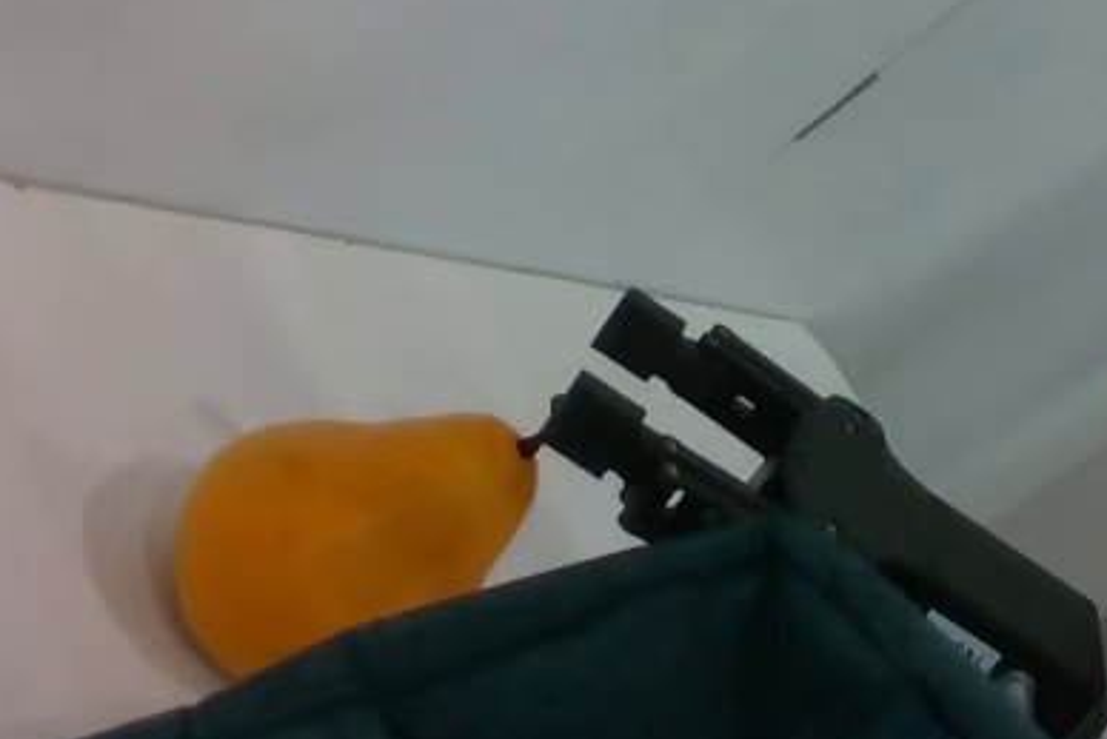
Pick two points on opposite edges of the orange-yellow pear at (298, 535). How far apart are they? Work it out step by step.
Real span ≈ 8.2 cm
Edges: (176, 582), (520, 451)
Span in pixels = √((520 - 176)² + (582 - 451)²) = 368 px
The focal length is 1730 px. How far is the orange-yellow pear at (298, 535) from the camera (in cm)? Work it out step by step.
Distance = focal length · real span / span in pixels = 1730 · 8.2 / 368 = 38.5 cm
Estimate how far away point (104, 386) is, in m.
0.441
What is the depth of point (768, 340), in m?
0.830
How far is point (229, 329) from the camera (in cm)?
49.6
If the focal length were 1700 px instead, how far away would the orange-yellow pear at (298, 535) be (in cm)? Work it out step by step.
Distance = focal length · real span / span in pixels = 1700 · 8.2 / 368 = 37.9 cm
